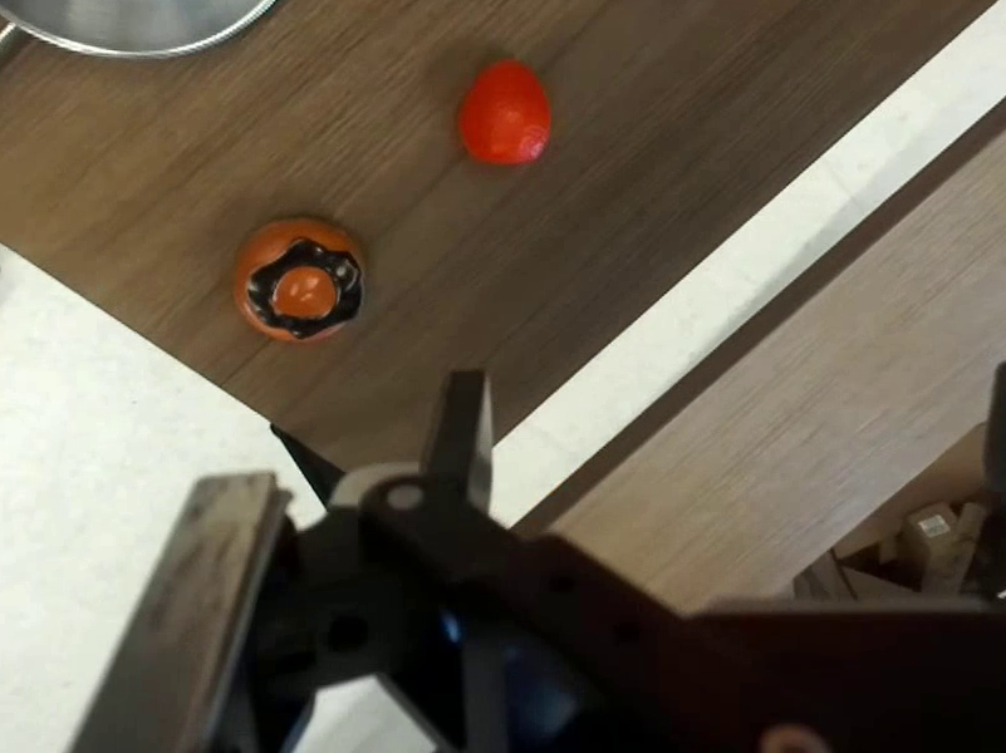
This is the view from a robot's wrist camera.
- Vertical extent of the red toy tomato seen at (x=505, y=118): 3.2 cm
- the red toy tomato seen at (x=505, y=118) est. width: 4.0 cm
